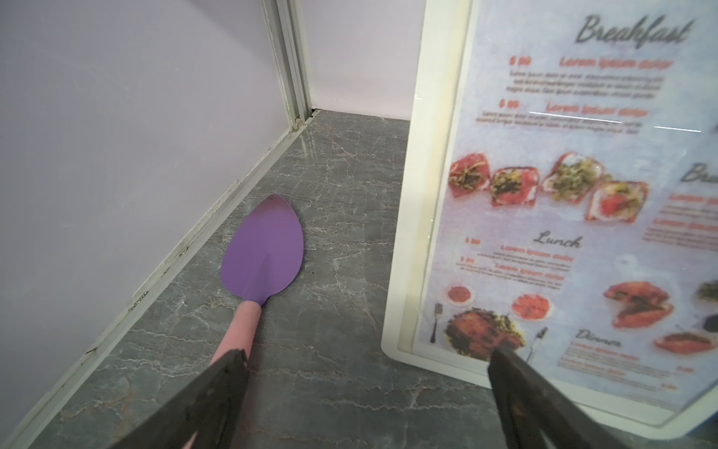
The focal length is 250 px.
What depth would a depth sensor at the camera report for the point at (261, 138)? about 394 millimetres
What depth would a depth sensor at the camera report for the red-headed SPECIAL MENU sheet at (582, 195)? about 98 millimetres
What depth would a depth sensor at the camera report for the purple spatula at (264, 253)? about 232 millimetres
